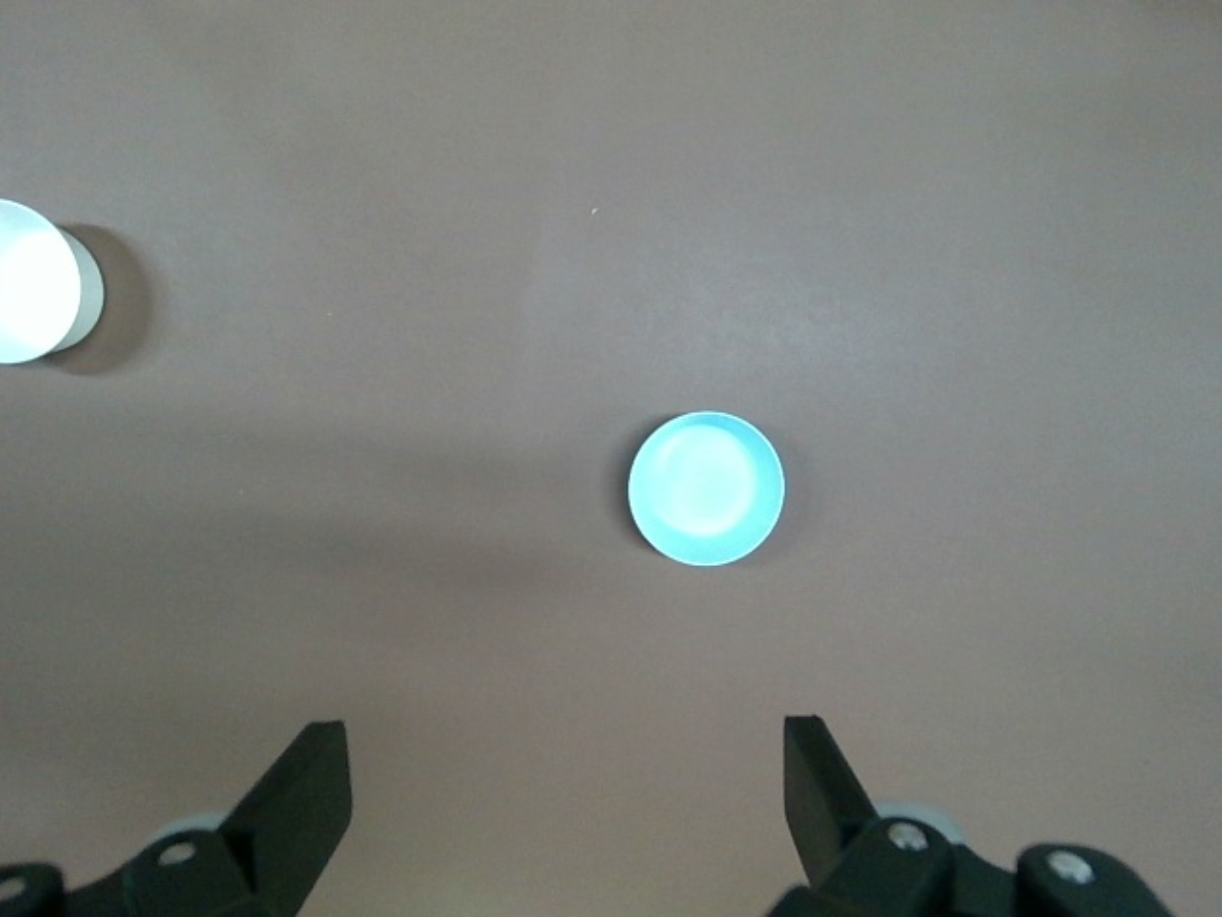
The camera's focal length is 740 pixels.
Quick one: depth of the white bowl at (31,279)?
57.3 centimeters.
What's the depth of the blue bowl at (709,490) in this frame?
60.8 centimeters.
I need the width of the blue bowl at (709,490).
12.4 centimeters.
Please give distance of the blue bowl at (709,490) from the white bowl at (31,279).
56.0 centimeters.
